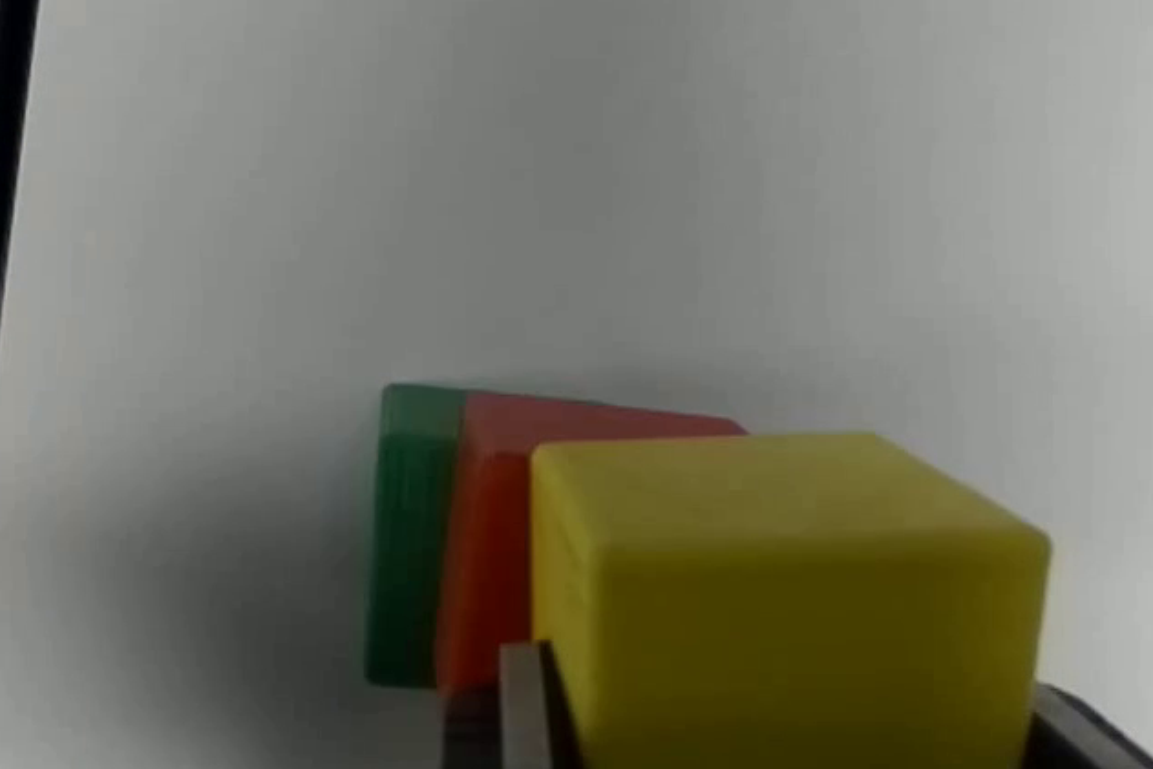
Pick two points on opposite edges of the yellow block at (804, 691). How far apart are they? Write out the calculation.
Actual span: about 5.2 cm
Edges: (567, 691), (1029, 691)
Apparent span = 1029 - 567 = 462 px
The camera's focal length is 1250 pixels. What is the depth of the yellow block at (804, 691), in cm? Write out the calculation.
Depth = focal length * actual span / apparent span = 1250 * 5.2 / 462 = 14.1 cm
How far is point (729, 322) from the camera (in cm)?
26.8
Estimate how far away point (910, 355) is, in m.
0.273
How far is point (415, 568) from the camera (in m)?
0.230
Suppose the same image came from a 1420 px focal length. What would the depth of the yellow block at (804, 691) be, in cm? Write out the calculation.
Depth = focal length * actual span / apparent span = 1420 * 5.2 / 462 = 16.0 cm
